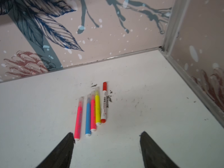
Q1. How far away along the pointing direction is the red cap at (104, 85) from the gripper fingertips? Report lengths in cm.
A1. 26.3 centimeters

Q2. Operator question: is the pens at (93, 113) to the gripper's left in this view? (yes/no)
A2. Yes

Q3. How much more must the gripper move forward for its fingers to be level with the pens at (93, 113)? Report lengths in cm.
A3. 16.9 centimeters

